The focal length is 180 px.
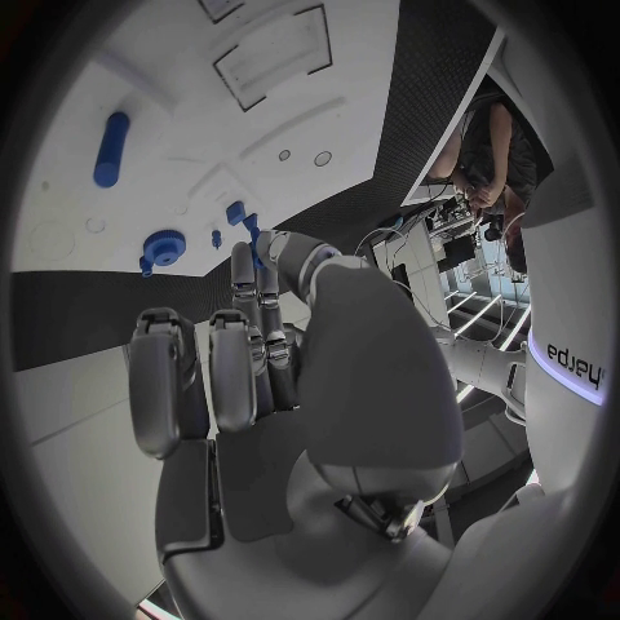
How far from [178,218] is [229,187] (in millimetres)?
74

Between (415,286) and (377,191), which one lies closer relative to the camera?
(377,191)

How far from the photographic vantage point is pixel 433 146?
206 millimetres

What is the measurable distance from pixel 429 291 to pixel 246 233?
1654mm

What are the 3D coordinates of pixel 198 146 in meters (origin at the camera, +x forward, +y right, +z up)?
(0.105, -0.090, 0.109)

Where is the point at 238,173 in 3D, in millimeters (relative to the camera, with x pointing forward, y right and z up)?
(157, -72, 116)

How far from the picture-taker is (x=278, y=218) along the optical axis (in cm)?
29.1

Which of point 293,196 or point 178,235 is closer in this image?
point 178,235

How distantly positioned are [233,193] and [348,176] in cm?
17.3

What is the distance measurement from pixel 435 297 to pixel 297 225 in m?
1.584

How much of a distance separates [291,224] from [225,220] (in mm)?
148

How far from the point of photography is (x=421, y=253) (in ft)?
4.515

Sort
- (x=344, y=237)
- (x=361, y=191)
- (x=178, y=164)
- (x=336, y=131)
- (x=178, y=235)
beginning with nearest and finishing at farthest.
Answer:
(x=178, y=164)
(x=336, y=131)
(x=178, y=235)
(x=361, y=191)
(x=344, y=237)

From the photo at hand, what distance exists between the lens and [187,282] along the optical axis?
360mm

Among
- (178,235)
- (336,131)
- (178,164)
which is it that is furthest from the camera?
(178,235)

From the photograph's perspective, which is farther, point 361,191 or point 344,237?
point 344,237

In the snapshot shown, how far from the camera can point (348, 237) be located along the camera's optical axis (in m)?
0.608

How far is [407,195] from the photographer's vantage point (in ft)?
1.343

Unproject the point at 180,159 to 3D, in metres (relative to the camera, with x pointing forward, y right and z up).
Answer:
(0.106, -0.109, 0.104)

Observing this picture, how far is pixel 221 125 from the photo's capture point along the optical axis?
0.099 m

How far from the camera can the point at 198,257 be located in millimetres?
285

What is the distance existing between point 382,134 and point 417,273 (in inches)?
60.28

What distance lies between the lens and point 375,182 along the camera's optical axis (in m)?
0.292
